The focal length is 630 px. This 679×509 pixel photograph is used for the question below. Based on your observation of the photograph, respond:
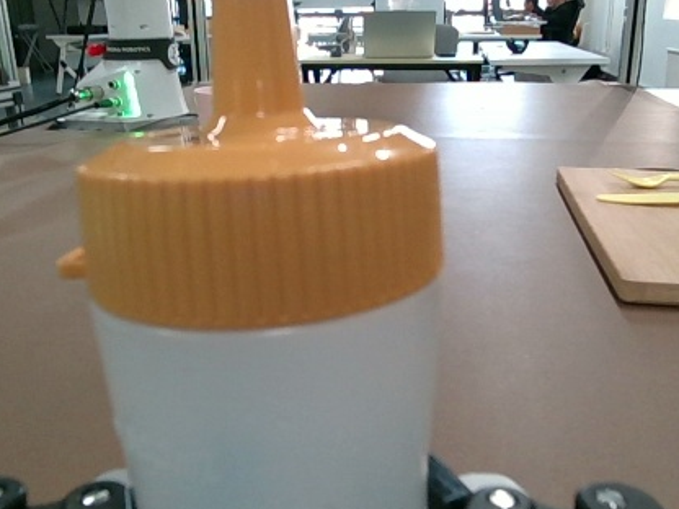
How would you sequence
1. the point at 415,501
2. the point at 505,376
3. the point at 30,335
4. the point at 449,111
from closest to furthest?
the point at 415,501 → the point at 505,376 → the point at 30,335 → the point at 449,111

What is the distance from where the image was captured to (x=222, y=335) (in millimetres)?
75

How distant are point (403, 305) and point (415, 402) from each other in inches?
0.63

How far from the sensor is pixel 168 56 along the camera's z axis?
1.131 m

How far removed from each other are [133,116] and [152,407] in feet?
3.680

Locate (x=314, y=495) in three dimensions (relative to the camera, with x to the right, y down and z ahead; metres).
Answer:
(-0.003, 0.031, 0.083)

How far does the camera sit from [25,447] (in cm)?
29.3

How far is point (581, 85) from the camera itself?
1.586 metres

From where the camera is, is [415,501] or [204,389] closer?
[204,389]

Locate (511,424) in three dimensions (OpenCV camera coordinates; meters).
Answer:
(0.081, 0.080, 0.300)

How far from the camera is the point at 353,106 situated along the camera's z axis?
50.83 inches

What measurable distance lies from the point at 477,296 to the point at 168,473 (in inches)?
14.42

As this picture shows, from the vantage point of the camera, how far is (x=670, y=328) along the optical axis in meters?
0.381

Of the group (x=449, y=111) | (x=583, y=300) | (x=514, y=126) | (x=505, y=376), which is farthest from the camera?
(x=449, y=111)

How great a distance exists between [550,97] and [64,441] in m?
1.322

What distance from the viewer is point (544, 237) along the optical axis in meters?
0.539

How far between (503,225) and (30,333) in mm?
387

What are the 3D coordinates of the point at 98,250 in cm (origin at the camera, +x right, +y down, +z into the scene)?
(-3.0, -0.1, 7.9)

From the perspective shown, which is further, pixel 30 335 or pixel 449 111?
pixel 449 111

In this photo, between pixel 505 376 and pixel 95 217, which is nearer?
pixel 95 217

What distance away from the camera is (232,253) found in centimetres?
7.2

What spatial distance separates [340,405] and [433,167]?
1.29 inches

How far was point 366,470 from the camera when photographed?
0.086 meters
